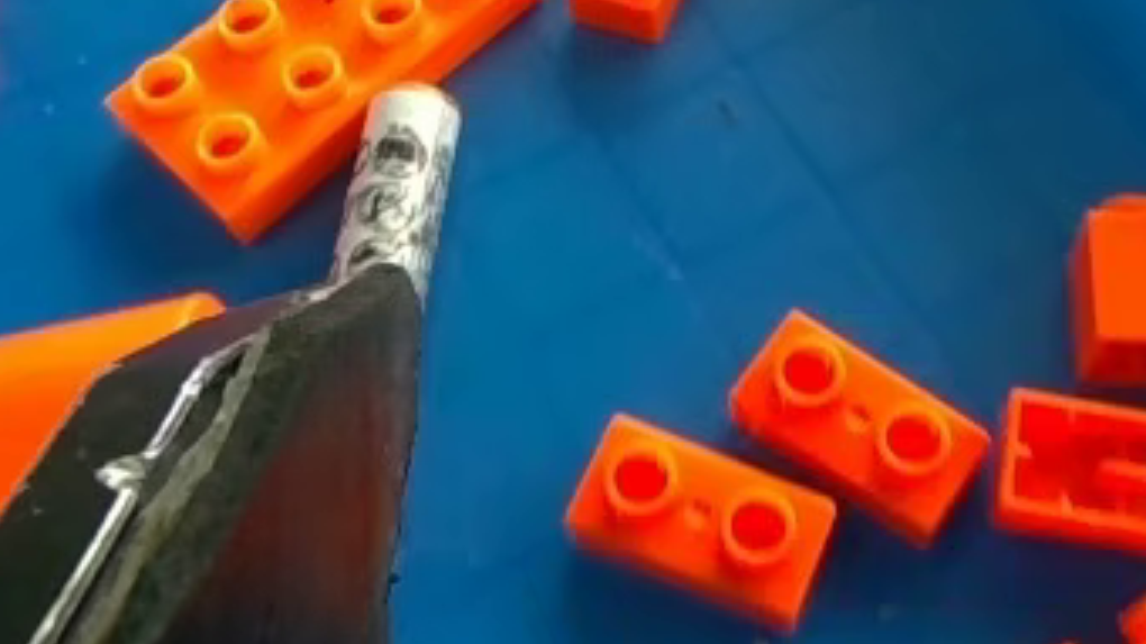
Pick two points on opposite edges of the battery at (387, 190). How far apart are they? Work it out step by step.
Actual size ≈ 1.3 cm
Opposite edges: (352, 183), (448, 203)
Size in the image = √((448 − 352)² + (203 − 183)²) = 98 px
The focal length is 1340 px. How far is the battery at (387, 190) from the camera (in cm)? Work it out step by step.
Depth = focal length × actual size ÷ size in the image = 1340 × 1.3 ÷ 98 = 17.8 cm
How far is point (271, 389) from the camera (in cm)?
7.3
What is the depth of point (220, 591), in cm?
6.3
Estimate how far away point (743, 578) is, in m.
0.15
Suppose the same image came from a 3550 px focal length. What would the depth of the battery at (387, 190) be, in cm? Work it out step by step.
Depth = focal length × actual size ÷ size in the image = 3550 × 1.3 ÷ 98 = 47.1 cm
